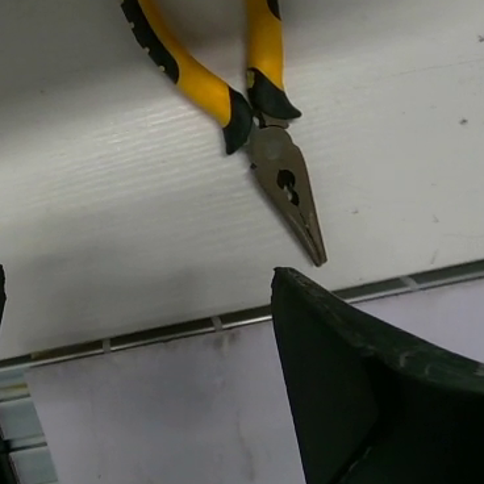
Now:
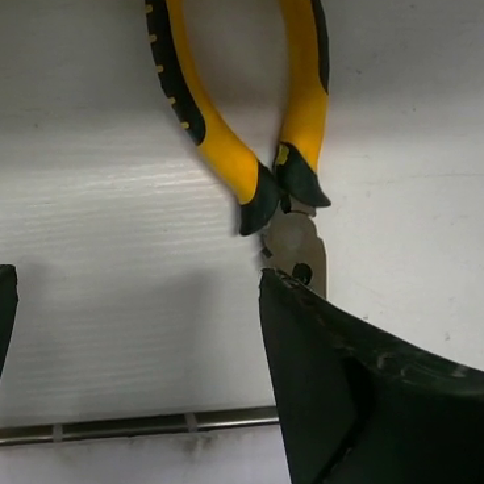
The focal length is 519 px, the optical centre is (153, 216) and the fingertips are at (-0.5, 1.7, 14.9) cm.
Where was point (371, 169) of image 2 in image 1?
[336, 78]
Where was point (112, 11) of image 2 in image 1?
out of view
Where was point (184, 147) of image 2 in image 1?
[167, 87]
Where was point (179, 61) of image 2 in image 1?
[145, 15]
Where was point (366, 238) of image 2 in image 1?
[341, 141]
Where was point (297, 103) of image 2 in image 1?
[255, 31]
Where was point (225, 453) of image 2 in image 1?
[250, 345]
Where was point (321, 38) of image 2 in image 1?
out of view
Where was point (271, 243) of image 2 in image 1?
[254, 157]
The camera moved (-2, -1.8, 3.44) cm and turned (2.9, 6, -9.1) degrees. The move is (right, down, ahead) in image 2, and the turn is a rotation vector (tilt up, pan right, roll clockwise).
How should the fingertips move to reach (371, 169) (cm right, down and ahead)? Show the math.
In image 1: (336, 78)
Lens distortion: small
Corrected for the turn = (336, 78) rotated by (-2.9, -6, 9.1) degrees = (292, 135)
Disparity in x = 292 - 371 = -79 px
Pixels from centre = 292 - 153 = 139 px
Depth = (focal length * move right - pixels from centre * move ahead) / disparity = (519 * (-2) - 139 * 3.44) / (-79) = (-1038 - 478.16) / (-79) = -1516.16 / (-79) = 19.2 cm
Right of the camera = (x - centre x) * depth / focal length = (371 - 153) * 19.2 / 519 = 8.1 cm
Down from the camera = (y - centre y) * depth / focal length = (169 - 216) * 19.2 / 519 = -1.7 cm
From the fingertips = (right, down, depth) - fingertips = (8.1, -1.7, 19.2) - (-0.5, 1.7, 14.9) = (8.6, -3.4, 4.3) cm
Would the fingertips close on that exact spot? no
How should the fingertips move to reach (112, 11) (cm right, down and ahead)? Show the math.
In image 1: out of view, so can't triangulate
Depth ~ 16.8 cm
Right of the camera = (x - centre x) * depth / focal length = (112 - 153) * 16.8 / 519 = -1.3 cm
Down from the camera = (y - centre y) * depth / focal length = (11 - 216) * 16.8 / 519 = -6.6 cm
From the fingertips = (right, down, depth) - fingertips = (-1.3, -6.6, 16.8) - (-0.5, 1.7, 14.9) = (-0.8, -8.3, 1.9) cm
Would the fingertips close on that exact spot? no
